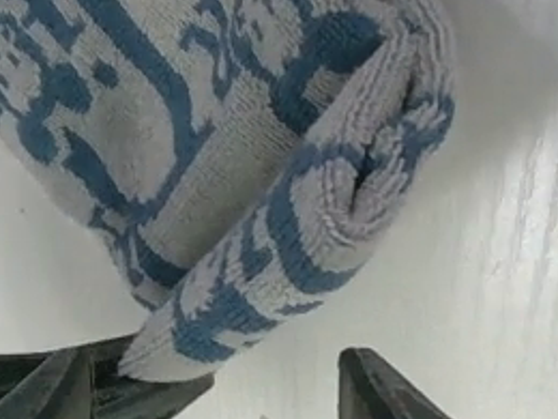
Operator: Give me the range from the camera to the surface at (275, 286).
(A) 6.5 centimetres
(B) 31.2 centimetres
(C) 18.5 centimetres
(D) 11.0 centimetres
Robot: C
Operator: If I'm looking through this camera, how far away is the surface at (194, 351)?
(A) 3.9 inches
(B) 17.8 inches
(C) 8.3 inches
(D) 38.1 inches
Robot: C
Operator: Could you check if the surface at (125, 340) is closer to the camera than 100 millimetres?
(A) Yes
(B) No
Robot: B
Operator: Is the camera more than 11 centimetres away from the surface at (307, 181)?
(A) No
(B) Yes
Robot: B
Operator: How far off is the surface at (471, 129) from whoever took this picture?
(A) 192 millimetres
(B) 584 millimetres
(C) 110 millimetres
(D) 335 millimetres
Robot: A
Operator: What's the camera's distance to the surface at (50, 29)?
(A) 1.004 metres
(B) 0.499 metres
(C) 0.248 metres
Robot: C
